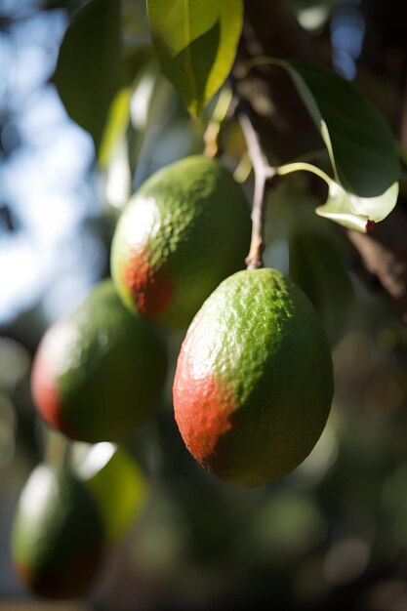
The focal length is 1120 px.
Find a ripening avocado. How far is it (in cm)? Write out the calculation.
Location: (180, 239)
Edge pixels: (142, 313), (219, 161)
Apparent size = √((219 − 142)² + (313 − 161)²) = 170 px
True size ≈ 8.5 cm
Depth = focal length × true size / apparent size = 1120 × 8.5 / 170 = 56.0 cm
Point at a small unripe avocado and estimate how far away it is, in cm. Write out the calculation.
Location: (100, 370)
Edge pixels: (78, 438), (109, 280)
Apparent size = √((109 − 78)² + (438 − 280)²) = 161 px
True size ≈ 9.5 cm
Depth = focal length × true size / apparent size = 1120 × 9.5 / 161 = 66.1 cm
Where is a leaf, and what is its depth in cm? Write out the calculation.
Location: (348, 130)
Edge pixels: (299, 61), (386, 190)
Apparent size = √((386 − 299)² + (190 − 61)²) = 156 px
True size ≈ 7.7 cm
Depth = focal length × true size / apparent size = 1120 × 7.7 / 156 = 55.3 cm
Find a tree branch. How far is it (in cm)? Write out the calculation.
Location: (259, 192)
Edge pixels: (247, 114), (259, 266)
Apparent size = √((259 − 247)² + (266 − 114)²) = 152 px
True size ≈ 7.5 cm
Depth = focal length × true size / apparent size = 1120 × 7.5 / 152 = 55.3 cm
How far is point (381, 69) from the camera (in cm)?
85.8
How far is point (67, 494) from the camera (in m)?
0.850
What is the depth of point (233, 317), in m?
0.487
